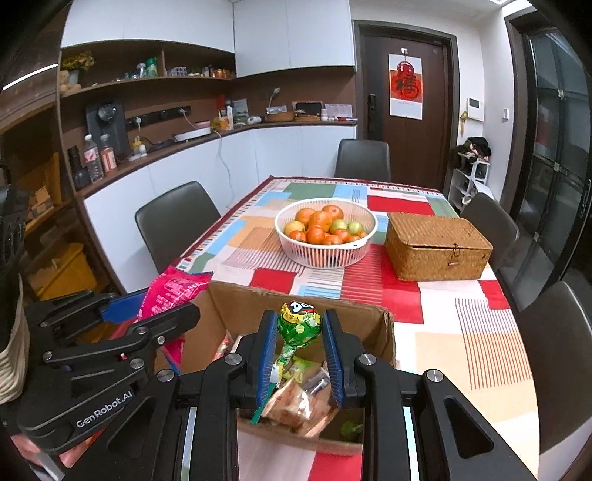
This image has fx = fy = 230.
the green lollipop near (299, 320) camera range - 0.104 m
camera-to-fruit basket near (326, 255) distance - 0.478 m
depth of the wicker box near (437, 248) - 0.409 m
